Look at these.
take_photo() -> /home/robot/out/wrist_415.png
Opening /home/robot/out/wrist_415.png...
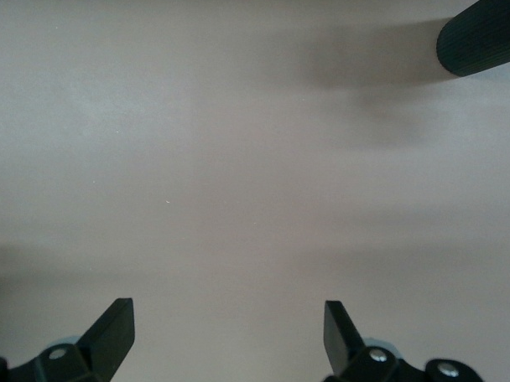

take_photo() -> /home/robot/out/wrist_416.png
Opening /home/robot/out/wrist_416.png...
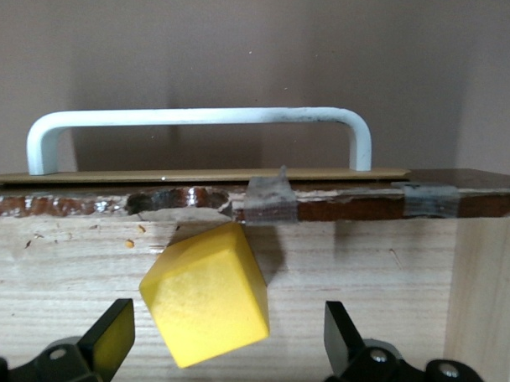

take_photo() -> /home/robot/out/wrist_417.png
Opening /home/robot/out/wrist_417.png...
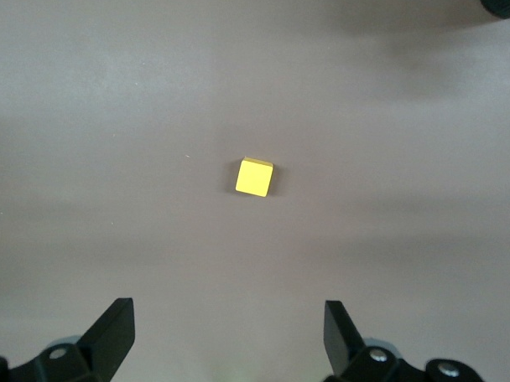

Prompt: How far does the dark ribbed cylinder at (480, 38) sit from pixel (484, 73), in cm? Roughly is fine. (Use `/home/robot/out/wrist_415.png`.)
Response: 14 cm

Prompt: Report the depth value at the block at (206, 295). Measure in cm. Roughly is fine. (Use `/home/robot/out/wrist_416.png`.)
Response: 15 cm

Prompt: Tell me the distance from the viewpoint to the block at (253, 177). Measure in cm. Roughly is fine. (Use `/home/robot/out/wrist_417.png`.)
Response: 51 cm

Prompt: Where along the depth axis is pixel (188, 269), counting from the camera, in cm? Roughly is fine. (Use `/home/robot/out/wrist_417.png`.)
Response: 60 cm

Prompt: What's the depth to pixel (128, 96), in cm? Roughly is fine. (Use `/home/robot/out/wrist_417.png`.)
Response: 54 cm

